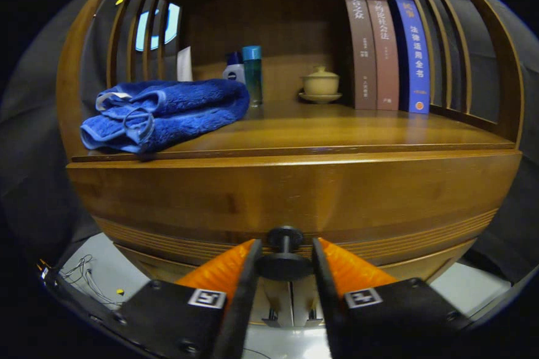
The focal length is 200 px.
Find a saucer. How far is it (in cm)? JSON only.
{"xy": [320, 99], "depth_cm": 35.1}
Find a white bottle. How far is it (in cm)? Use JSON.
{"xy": [234, 71], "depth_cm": 37.1}
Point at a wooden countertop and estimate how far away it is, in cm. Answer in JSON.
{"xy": [345, 133], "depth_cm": 15.4}
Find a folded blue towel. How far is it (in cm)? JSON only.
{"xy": [164, 113], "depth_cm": 14.9}
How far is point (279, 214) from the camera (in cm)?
12.1
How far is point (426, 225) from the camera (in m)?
0.12
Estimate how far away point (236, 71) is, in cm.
37.0
